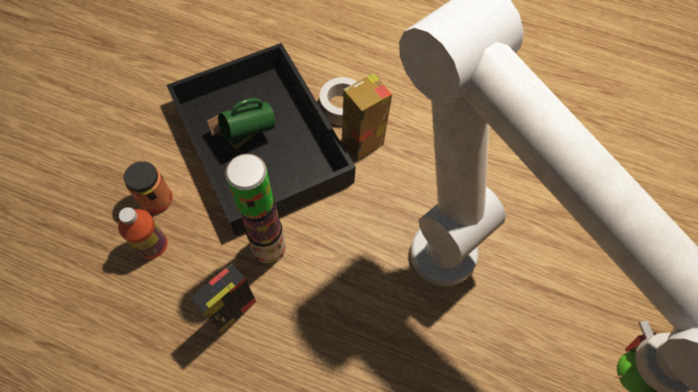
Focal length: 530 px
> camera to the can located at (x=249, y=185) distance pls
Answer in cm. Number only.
84.5
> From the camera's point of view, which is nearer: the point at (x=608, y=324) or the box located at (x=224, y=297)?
box located at (x=224, y=297)
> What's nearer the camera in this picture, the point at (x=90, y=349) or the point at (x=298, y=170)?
point at (x=90, y=349)
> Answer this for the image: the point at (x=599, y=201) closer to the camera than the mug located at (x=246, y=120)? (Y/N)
Y
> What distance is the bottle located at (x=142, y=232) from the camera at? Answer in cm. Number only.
105.3
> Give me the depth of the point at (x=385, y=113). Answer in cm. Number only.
117.2
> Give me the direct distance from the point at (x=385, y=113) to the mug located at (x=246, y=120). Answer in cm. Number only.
30.9
